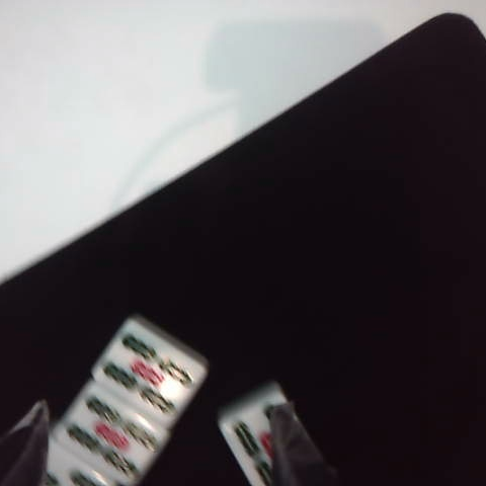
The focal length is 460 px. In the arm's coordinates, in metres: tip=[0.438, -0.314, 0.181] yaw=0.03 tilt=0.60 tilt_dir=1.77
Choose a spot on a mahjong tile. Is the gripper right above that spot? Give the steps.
Mahjong tile: pixel (149, 369)
Going straight down, the gripper lands at: (212, 345)
Gap right in the image ≈ -0.027 m
Gap up in the image ≈ -0.009 m
Image right, in the arm's axes = (cos(yaw), sin(yaw)) = (cos(0.03), sin(0.03)) = (1.000, 0.030)
Image up, in the arm's axes = (-sin(yaw), cos(yaw)) = (-0.030, 1.000)
Move = gap right * image right + gap up * image up = -0.027 * (1.000, 0.030) + (-0.009) * (-0.030, 1.000) = (-0.027, -0.010) m
Target = tip + move = (0.438, -0.314) + (-0.027, -0.010) = (0.411, -0.324) m
Distance to move = sqrt((-0.027)^2 + (-0.010)^2) = 0.029 m
Lined up (within 0.02 m)? 0.029 >= 0.02, so no
